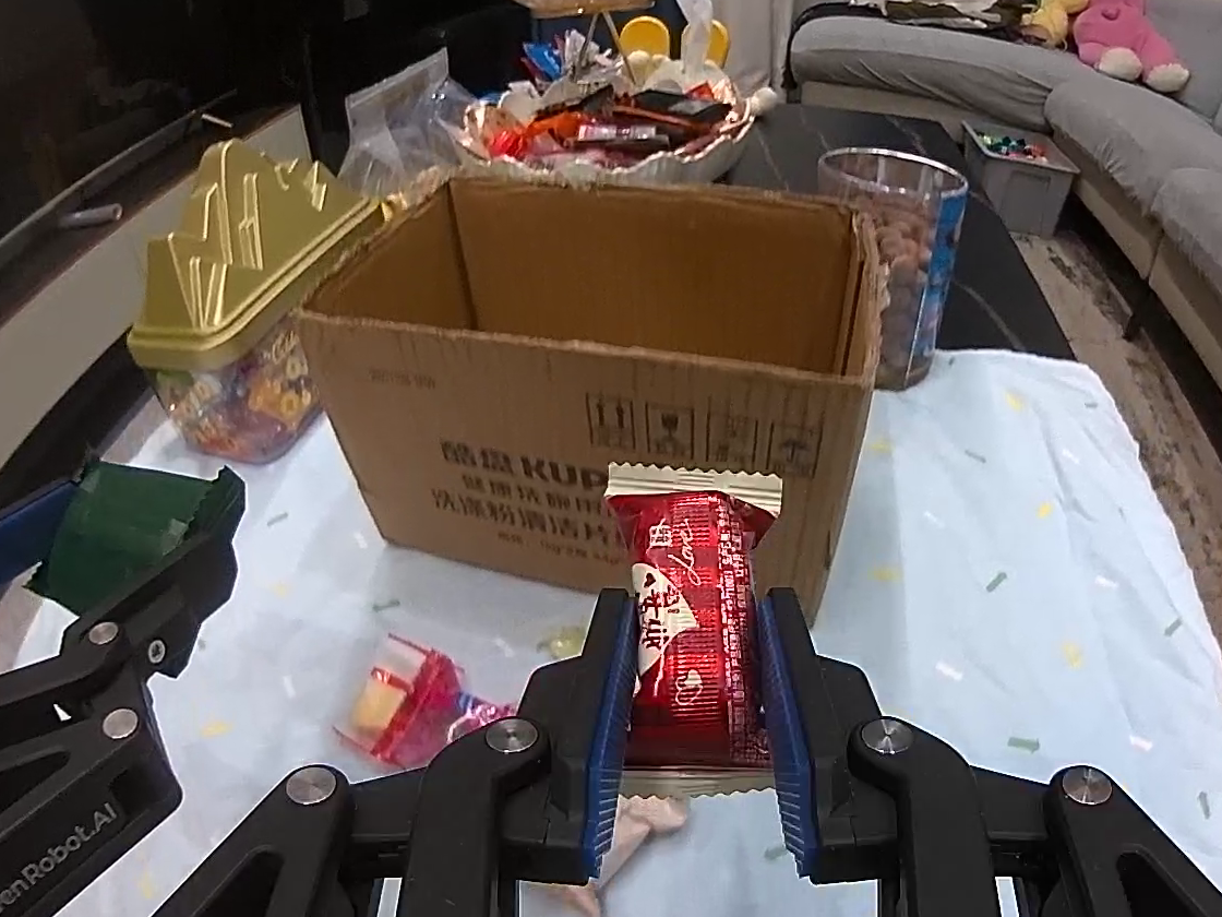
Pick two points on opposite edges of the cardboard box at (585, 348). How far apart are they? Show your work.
True span ≈ 20.3 cm
Opposite edges: (558, 583), (604, 185)
Span in pixels = √((604 - 558)² + (583 - 185)²) = 401 px
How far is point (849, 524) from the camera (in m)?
0.355
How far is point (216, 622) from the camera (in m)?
0.292
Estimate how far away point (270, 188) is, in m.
0.370
